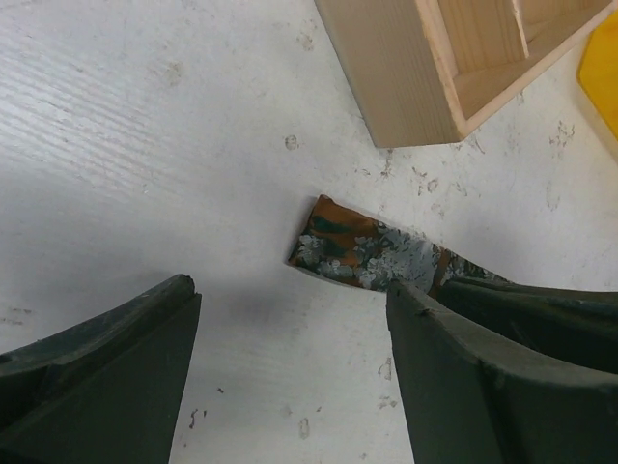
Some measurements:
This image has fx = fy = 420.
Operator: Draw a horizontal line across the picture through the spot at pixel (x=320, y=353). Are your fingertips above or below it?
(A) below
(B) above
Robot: B
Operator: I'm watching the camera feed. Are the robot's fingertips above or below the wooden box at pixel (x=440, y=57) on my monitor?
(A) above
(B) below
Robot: B
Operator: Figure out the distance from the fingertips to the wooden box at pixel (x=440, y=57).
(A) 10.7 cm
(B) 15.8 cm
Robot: A
